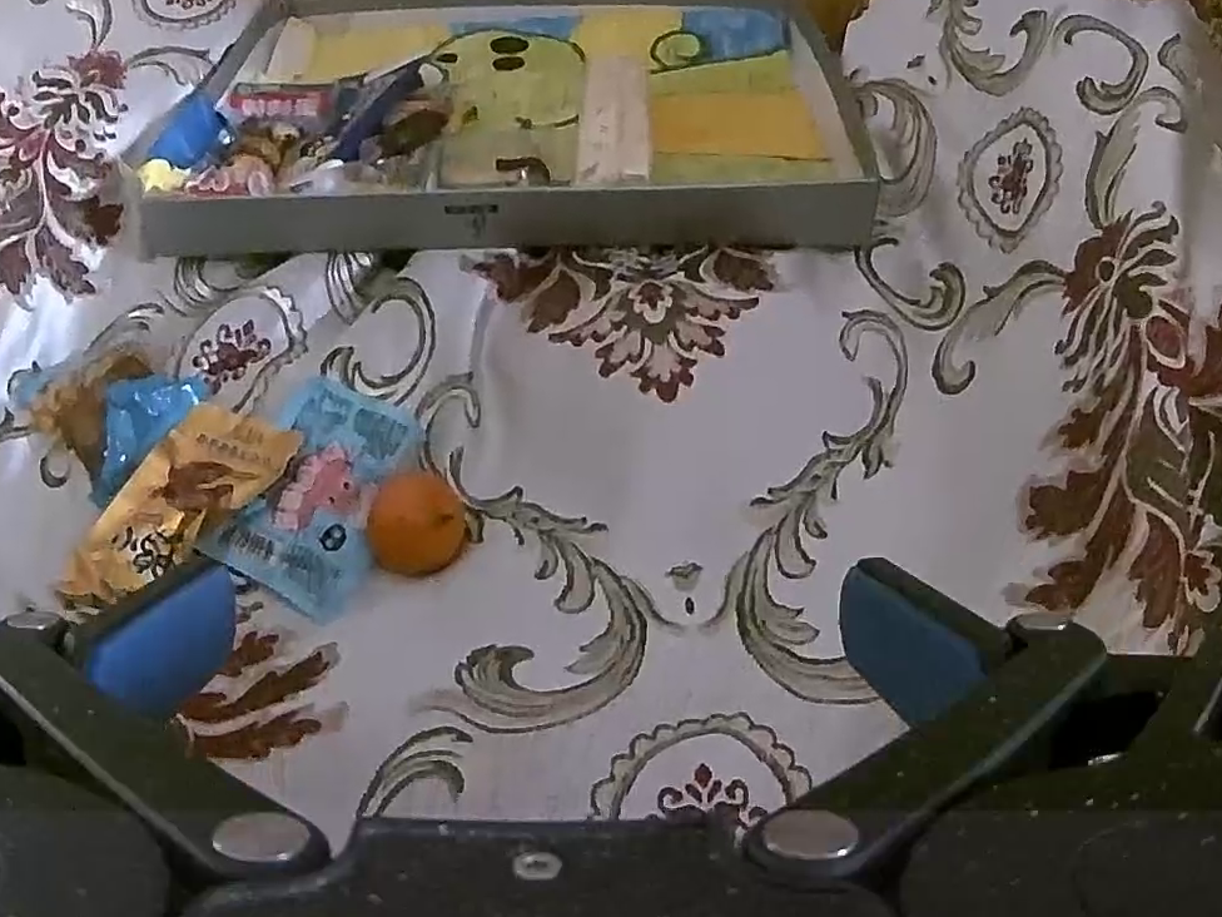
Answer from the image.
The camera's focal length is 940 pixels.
How far is the light blue packet at x=301, y=543 from where the picture was taken? (Unit: meters) Reply in plain English.
Answer: That's 0.33 meters.
What gripper opening do I need for the orange at x=418, y=526? (Unit: meters) Reply in plain English.
Answer: Looks like 0.04 meters.
What depth does the camera see the orange at x=418, y=526 at? (Unit: meters) Reply in plain English.
Answer: Around 0.33 meters.
How far off is the orange at x=418, y=526 from the light blue packet at x=301, y=543? (Unit: meters) Reply in plain English.
Answer: Close to 0.04 meters.
